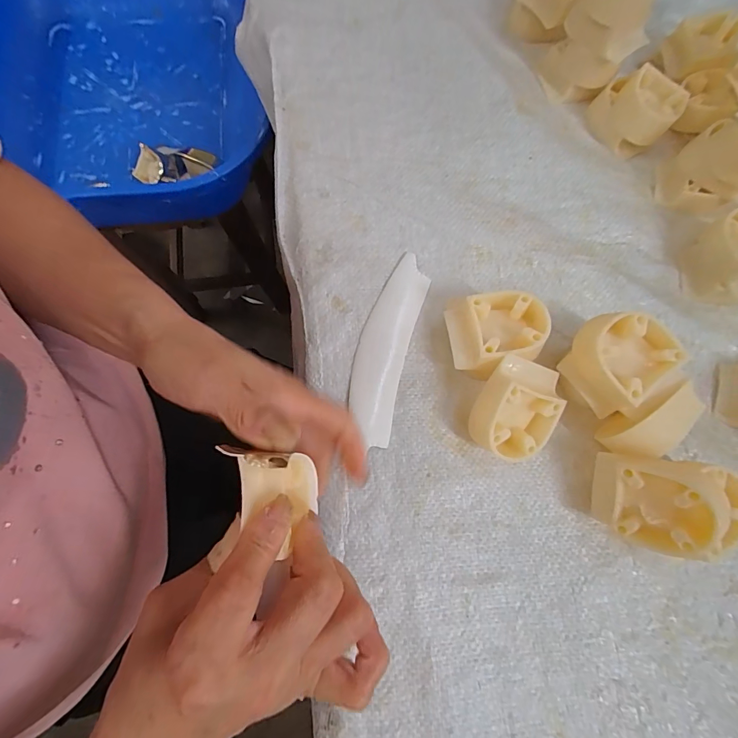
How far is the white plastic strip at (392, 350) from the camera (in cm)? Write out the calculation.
Edges: (414, 254), (365, 443)
Actual size ≈ 13.9 cm
Size in pixels = √((414 − 365)² + (443 − 254)²) = 195 px
Focal length ≈ 390 px
Depth = focal length × actual size ÷ size in pixels = 390 × 13.9 ÷ 195 = 27.8 cm
